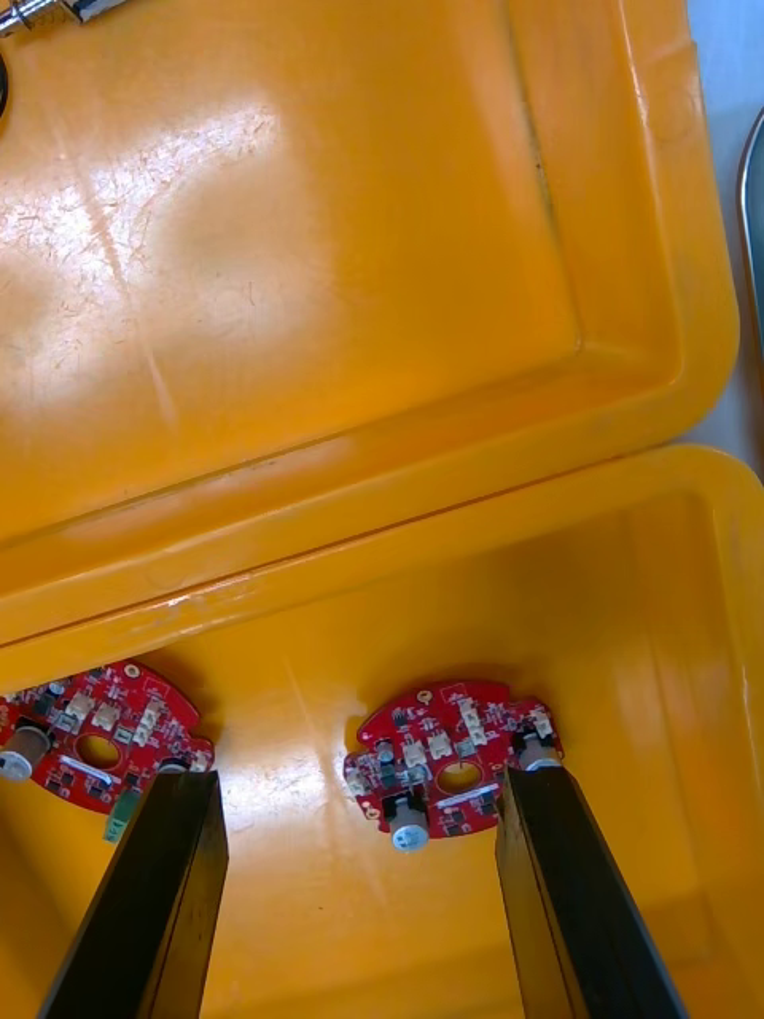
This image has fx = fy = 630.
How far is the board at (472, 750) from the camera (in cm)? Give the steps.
Actual size ≈ 9.0 cm
Opposite edges: (352, 796), (552, 721)
Apparent size = sqrt((552 - 352)^2 + (796 - 721)^2) = 214 px
Distance = focal length * actual size / apparent size = 630 * 9.0 / 214 = 26.5 cm
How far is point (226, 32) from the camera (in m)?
0.20
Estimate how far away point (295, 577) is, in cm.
18.2
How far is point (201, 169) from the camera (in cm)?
21.1
